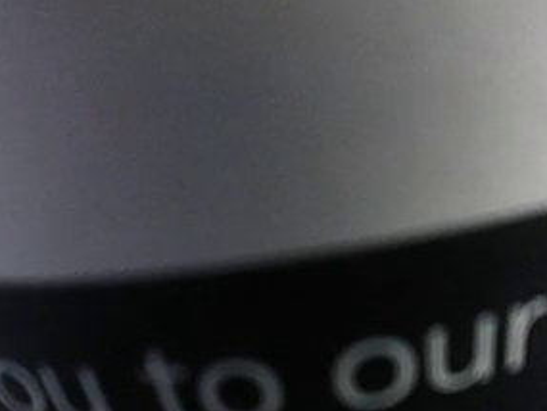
Query: How far from the camera would you say the surface at (185, 168) is?
Result: 1.5 inches.
Query: Where along the depth axis is the surface at (296, 342), counting from the camera?
Result: 1.6 inches.
Query: In this image, is the surface at (219, 231) over 0.7 inches away from the camera?
Result: Yes.
Query: Does the gap between the lens and the surface at (292, 402) exceed 1 inch?
Result: Yes.
Query: How far away from the viewer does the surface at (392, 394) sit?
Result: 1.6 inches.
Query: Distance of the surface at (181, 388) from the lens?
Result: 1.6 inches.
